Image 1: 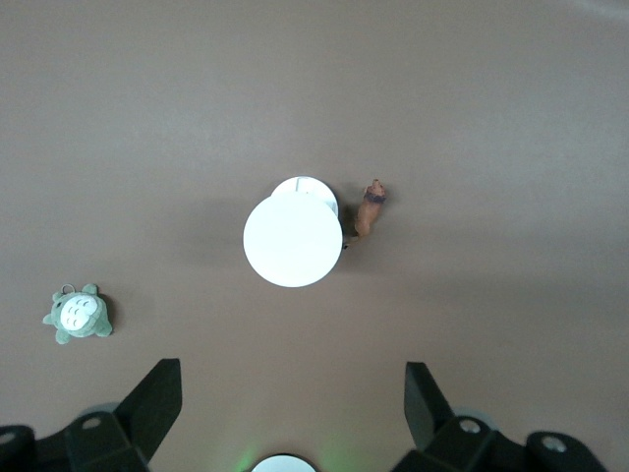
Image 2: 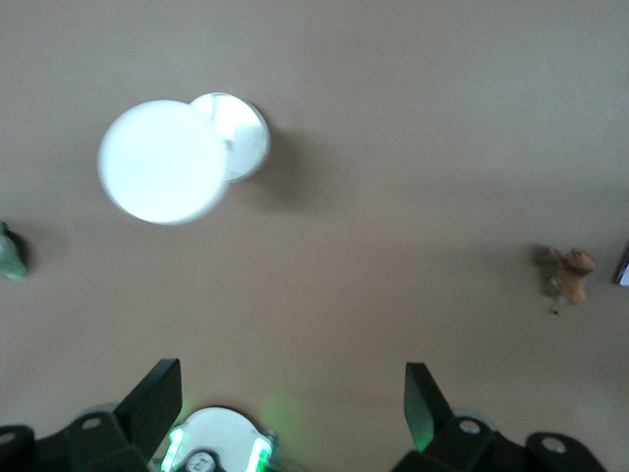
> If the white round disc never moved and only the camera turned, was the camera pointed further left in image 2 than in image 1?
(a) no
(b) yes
(a)
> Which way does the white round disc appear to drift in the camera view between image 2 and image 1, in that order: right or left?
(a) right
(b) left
(a)
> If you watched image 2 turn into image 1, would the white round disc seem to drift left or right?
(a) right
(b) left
(a)
